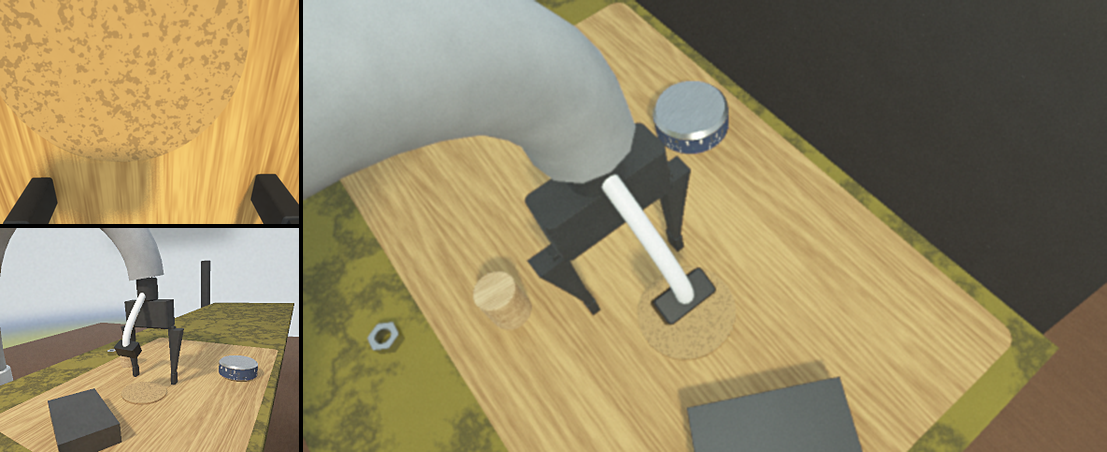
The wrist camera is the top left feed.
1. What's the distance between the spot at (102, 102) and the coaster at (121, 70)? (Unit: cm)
1.5 centimetres
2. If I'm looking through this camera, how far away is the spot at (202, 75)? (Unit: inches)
3.5 inches
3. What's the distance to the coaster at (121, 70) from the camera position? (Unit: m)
0.087 metres
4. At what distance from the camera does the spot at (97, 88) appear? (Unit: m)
0.090 metres
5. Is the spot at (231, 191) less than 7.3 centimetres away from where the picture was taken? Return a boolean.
false
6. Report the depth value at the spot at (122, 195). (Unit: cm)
11.9 centimetres
